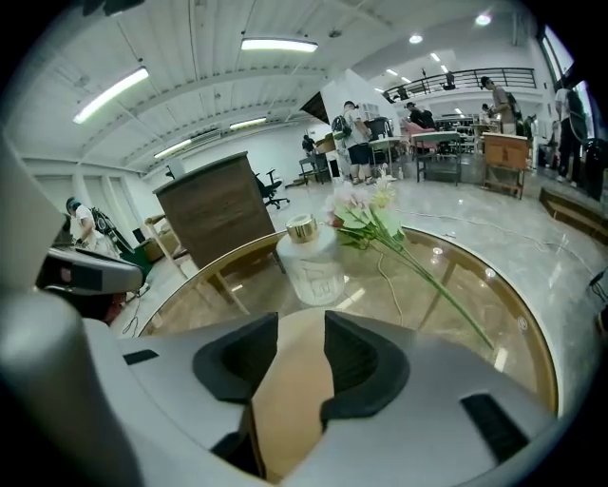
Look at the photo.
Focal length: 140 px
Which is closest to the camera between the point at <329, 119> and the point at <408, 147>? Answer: point at <408, 147>
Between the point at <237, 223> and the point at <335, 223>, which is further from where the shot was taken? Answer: point at <237, 223>
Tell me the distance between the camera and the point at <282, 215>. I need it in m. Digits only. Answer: 2.16
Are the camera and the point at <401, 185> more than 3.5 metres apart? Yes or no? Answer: No
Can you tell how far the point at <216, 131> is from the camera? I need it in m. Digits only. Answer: 3.29
